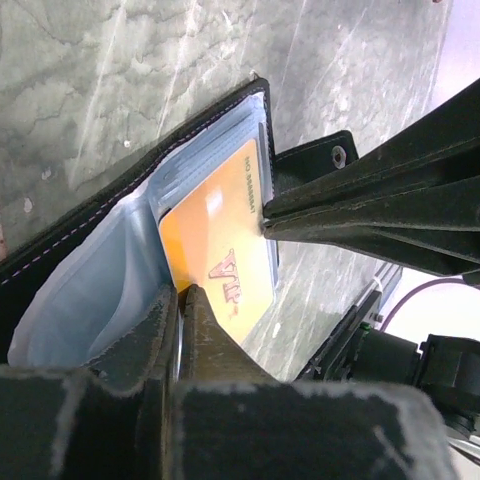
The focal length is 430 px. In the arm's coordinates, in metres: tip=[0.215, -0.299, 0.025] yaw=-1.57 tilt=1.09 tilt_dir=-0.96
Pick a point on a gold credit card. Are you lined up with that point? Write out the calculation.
Gold credit card: pixel (215, 244)
Going straight down, the gripper lands at: (154, 283)
Offset right in the picture ≈ 0.012 m
Offset up in the picture ≈ 0.015 m
Picture right, in the arm's axes = (cos(yaw), sin(yaw)) = (cos(-1.57), sin(-1.57)) = (0.001, -1.000)
Picture up, in the arm's axes = (-sin(yaw), cos(yaw)) = (1.000, 0.001)
Move = offset right · picture right + offset up · picture up = 0.012 · (0.001, -1.000) + 0.015 · (1.000, 0.001) = (0.015, -0.012) m
New position = tip + move = (0.215, -0.299) + (0.015, -0.012) = (0.230, -0.311) m
Distance to move = √(0.015² + (-0.012)²) = 0.019 m
Lined up (within 0.02 m)? 0.019 < 0.02, so yes
